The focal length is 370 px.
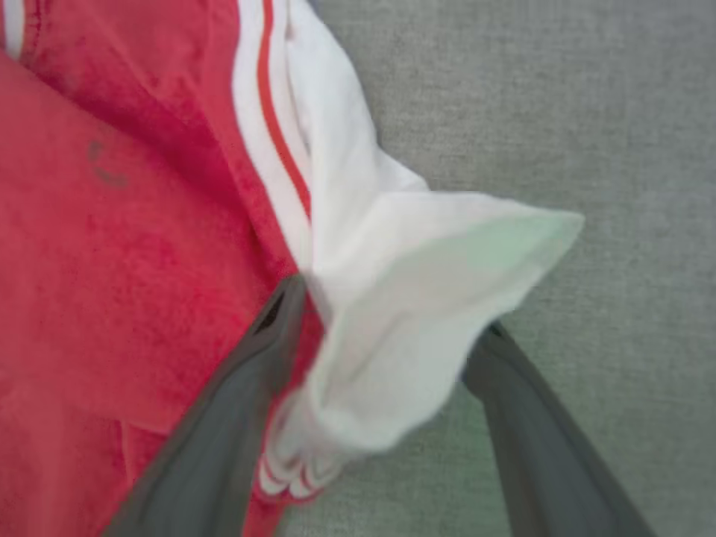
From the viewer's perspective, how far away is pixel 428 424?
0.109 metres

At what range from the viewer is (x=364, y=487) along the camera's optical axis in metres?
0.111

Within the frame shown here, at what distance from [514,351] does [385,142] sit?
2.80 inches

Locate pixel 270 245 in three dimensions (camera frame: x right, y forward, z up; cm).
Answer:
(-2.7, 11.2, 0.7)

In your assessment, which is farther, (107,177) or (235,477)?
(107,177)

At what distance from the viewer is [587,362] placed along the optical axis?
10.5 centimetres

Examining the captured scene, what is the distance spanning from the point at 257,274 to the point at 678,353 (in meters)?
0.129

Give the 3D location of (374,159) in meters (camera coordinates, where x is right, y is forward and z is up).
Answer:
(0.005, 0.108, 0.033)

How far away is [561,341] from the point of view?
10.6 centimetres

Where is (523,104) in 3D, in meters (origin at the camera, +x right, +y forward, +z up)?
(0.051, 0.109, 0.051)

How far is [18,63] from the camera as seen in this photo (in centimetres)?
11.7

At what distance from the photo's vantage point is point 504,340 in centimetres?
8.3

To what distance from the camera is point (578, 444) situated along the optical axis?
0.061 metres

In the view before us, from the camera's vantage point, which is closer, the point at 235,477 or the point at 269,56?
the point at 235,477

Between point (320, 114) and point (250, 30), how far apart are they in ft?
0.120

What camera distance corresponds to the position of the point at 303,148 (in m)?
0.109

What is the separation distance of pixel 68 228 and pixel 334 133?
0.090 metres

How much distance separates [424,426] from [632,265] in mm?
79

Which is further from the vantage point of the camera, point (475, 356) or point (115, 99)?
point (115, 99)

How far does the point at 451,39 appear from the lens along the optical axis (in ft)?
0.367

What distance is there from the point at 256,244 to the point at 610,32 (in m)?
0.130
